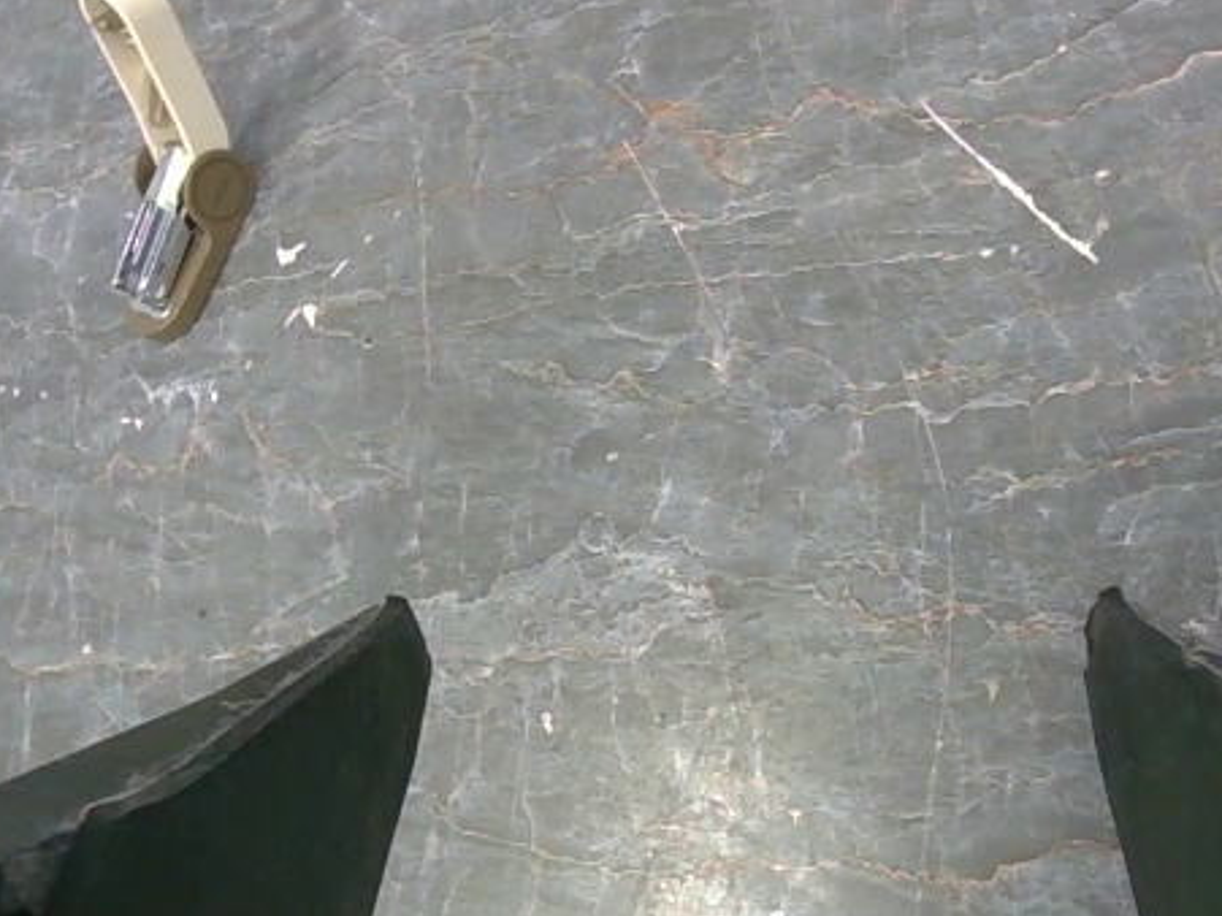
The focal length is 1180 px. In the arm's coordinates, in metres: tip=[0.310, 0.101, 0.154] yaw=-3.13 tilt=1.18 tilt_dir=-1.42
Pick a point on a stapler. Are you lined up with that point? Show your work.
Stapler: at (191, 177)
Spot straight below the gripper: (945, 716)
Offset right in the image ≈ -0.229 m
Offset up in the image ≈ 0.173 m
Image right, in the arm's axes = (cos(yaw), sin(yaw)) = (cos(-3.13), sin(-3.13)) = (-1.000, -0.012)
Image up, in the arm's axes = (-sin(yaw), cos(yaw)) = (0.012, -1.000)
Move = offset right * image right + offset up * image up = -0.229 * (-1.000, -0.012) + 0.173 * (0.012, -1.000) = (0.231, -0.170) m
Target = tip + move = (0.310, 0.101) + (0.231, -0.170) = (0.541, -0.069) m
Length of the move = sqrt(0.231^2 + (-0.170)^2) = 0.287 m
Lined up (within 0.02 m)? 0.287 >= 0.02, so no
